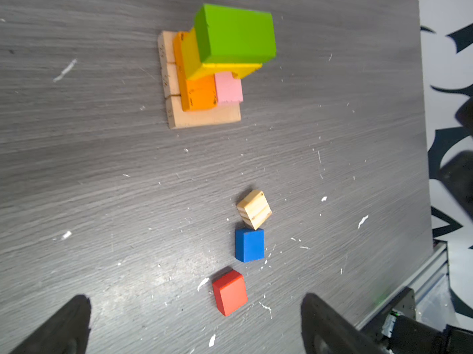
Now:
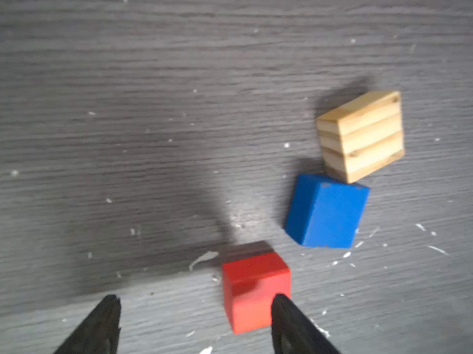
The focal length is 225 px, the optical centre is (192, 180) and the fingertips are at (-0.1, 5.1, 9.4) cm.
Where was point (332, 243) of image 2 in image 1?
[257, 258]
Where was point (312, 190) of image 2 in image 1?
[242, 236]
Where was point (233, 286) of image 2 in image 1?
[220, 291]
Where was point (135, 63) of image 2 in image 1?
[165, 204]
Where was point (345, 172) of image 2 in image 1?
[252, 225]
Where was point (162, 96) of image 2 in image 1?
[176, 214]
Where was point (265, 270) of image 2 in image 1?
[232, 281]
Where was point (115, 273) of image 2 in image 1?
[164, 303]
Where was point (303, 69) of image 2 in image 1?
[227, 188]
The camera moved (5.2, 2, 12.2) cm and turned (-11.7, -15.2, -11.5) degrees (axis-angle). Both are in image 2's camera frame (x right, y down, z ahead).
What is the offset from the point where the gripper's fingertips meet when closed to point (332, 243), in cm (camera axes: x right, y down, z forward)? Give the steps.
Match in image 1: (257, 258)
Lens distortion: small, but non-square pixels can throw off triangulation
Depth ≈ 10.8 cm
Right of the camera ≈ 6.7 cm
Down from the camera ≈ 2.8 cm
From the fingertips = (right, down, depth) - fingertips = (6.7, 2.8, 10.8) - (-0.1, 5.1, 9.4) = (6.8, -2.3, 1.4) cm
Would closing now pinch that exact spot? no
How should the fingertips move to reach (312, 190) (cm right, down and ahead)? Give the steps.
Match in image 1: (242, 236)
Lens distortion: small, but non-square pixels can throw off triangulation
Depth ≈ 10.1 cm
Right of the camera = (x - centre x) × depth / focal length = (312 - 192) × 10.1 / 225 = 5.4 cm
Down from the camera = (y - centre y) × depth / focal length = (190 - 180) × 10.1 / 225 = 0.4 cm
From the fingertips = (right, down, depth) - fingertips = (5.4, 0.4, 10.1) - (-0.1, 5.1, 9.4) = (5.5, -4.7, 0.7) cm
Would closing now pinch that exact spot? no
